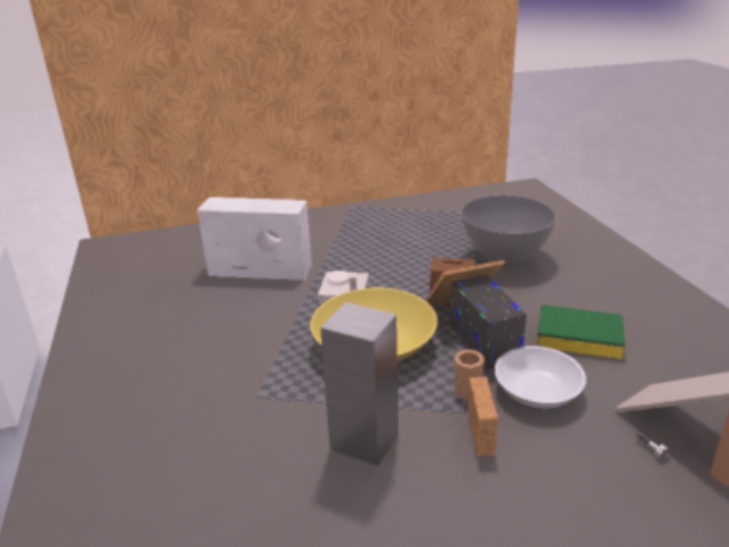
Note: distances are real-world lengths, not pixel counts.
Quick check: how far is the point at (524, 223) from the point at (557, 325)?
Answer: ~276 millimetres.
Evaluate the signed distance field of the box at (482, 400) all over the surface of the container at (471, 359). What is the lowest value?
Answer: ~21 millimetres.
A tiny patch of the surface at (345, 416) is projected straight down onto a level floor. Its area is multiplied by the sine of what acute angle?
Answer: ~0 deg.
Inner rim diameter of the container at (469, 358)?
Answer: ~23 millimetres.
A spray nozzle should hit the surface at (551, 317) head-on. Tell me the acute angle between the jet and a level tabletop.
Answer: ~90 deg.
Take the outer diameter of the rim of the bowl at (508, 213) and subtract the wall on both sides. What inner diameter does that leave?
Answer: ~144 millimetres.
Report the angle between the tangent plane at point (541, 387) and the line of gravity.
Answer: ~90 deg.
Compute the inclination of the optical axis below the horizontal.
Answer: ~29 deg.
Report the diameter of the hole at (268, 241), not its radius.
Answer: ~38 millimetres.
